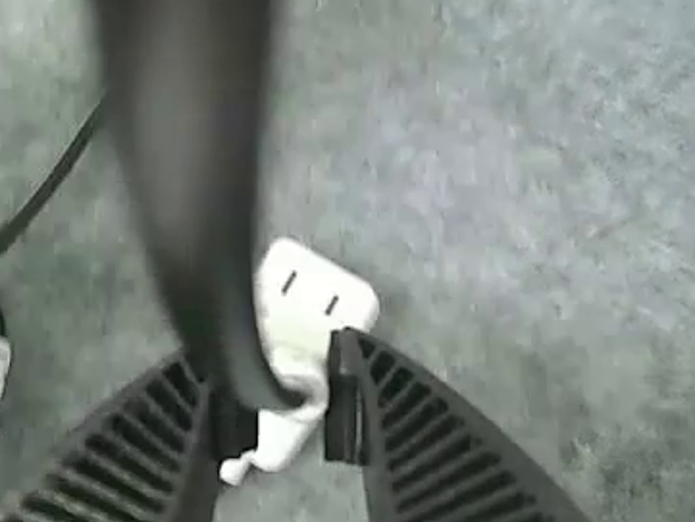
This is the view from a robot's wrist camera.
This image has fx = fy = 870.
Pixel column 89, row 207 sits 24.9 cm from the camera.
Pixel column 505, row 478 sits 9.5 cm from the camera.
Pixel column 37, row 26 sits 26.8 cm from the camera.
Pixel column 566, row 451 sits 23.7 cm from the camera.
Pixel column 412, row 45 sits 27.3 cm from the camera.
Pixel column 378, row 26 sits 27.5 cm from the camera.
